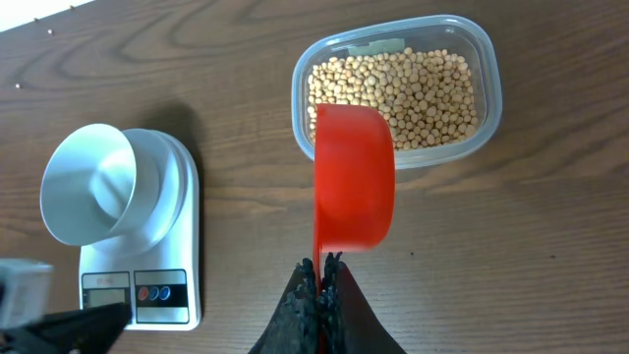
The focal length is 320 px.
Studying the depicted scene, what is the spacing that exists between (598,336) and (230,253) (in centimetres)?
32.5

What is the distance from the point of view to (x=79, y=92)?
456 mm

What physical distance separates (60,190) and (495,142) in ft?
1.43

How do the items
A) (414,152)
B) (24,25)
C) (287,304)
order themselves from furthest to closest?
(24,25), (414,152), (287,304)

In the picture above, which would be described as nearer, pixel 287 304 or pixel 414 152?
pixel 287 304

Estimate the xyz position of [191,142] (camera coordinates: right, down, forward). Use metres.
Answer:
(-0.145, -0.040, 0.384)

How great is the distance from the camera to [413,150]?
235 millimetres

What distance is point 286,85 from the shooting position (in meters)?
0.36

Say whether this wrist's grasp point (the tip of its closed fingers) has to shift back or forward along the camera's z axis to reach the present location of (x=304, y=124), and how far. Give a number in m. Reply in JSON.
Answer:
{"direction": "forward", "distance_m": 0.176}

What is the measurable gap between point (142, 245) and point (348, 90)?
0.26 meters

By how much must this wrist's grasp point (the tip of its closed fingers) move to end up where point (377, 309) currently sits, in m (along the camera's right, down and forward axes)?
(0.061, 0.088, 0.197)

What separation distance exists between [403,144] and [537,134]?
13.0cm

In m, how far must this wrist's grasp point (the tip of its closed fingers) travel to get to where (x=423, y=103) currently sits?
0.21

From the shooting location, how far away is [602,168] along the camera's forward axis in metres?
0.26

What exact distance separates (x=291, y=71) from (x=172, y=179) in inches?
6.97

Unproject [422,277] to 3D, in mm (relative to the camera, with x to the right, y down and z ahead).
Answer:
(100, 92, 286)

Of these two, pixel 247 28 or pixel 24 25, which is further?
pixel 24 25

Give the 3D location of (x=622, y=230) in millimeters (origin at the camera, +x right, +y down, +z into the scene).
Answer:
(248, 44, 252)

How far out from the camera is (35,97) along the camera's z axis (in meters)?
0.48

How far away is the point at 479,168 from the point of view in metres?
0.29

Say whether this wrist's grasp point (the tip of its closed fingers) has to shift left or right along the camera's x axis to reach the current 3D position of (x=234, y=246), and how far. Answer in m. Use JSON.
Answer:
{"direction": "left", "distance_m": 0.082}

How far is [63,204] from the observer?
33.0 centimetres

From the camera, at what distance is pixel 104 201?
1.158ft

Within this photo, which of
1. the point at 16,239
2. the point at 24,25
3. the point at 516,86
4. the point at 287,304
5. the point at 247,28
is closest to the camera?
the point at 287,304

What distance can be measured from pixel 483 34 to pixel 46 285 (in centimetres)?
38.4

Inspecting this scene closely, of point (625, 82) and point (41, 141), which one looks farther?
point (41, 141)

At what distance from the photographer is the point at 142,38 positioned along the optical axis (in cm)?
44.2
